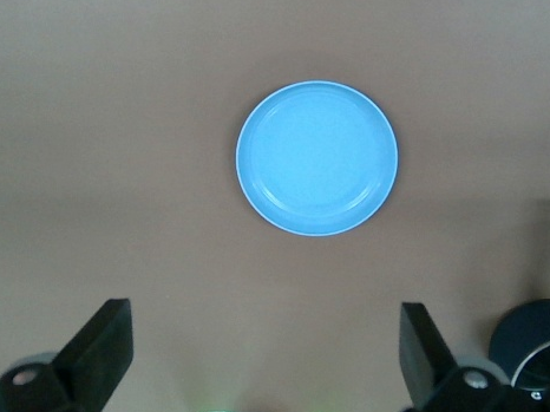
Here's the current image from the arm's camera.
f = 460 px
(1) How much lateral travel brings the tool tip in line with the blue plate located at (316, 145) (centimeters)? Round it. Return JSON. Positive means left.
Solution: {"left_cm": -4}
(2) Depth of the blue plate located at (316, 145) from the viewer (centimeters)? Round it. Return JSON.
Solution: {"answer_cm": 57}
